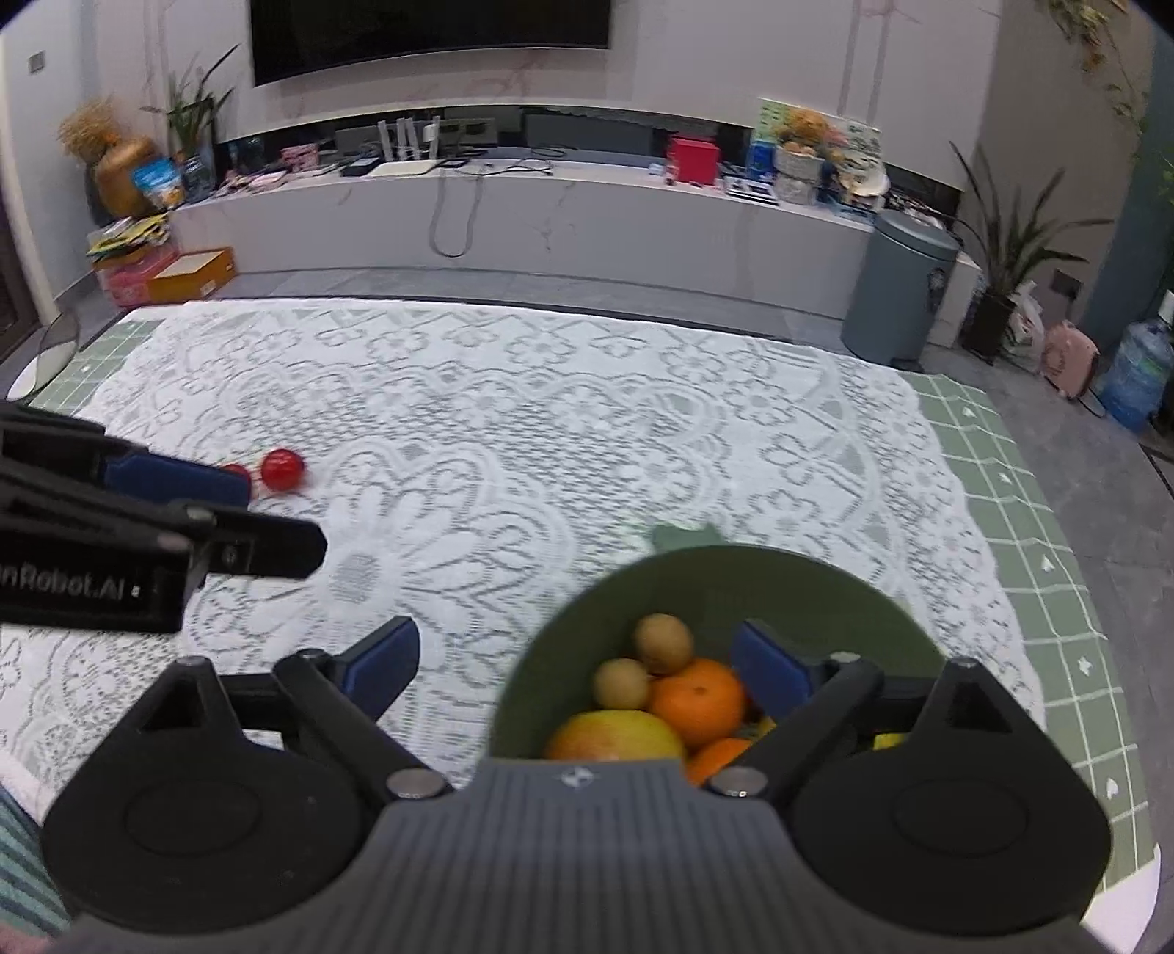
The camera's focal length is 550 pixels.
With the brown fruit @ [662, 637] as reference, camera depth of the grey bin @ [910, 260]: farther.
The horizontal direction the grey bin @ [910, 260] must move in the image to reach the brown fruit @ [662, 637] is left.
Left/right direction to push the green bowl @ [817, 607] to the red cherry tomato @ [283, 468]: left.
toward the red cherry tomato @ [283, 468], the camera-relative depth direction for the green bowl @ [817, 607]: farther
